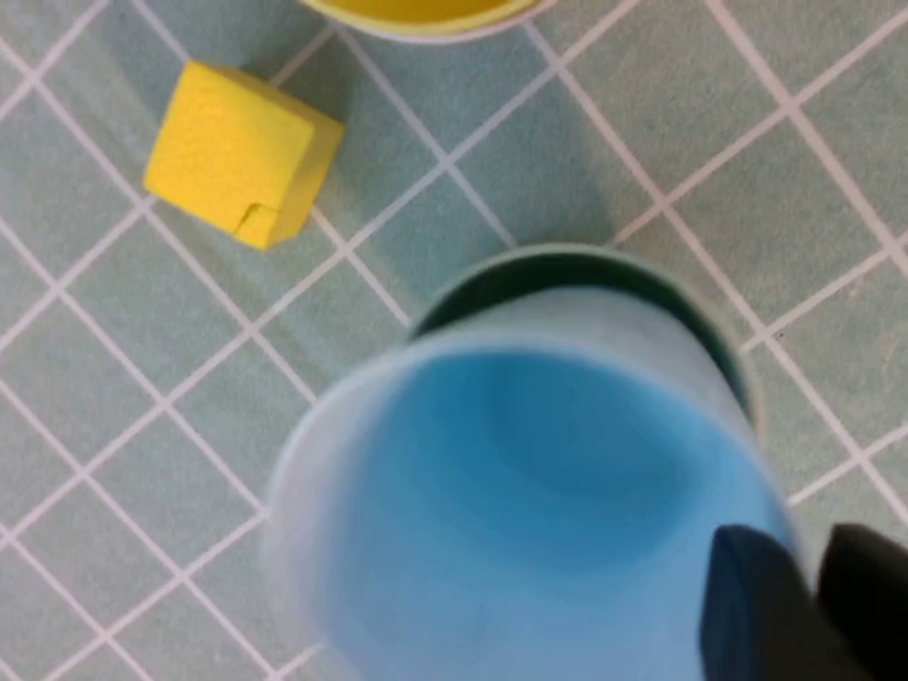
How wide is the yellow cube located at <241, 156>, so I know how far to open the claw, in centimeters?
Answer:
5.1 cm
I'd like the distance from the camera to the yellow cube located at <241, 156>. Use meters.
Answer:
0.254 m
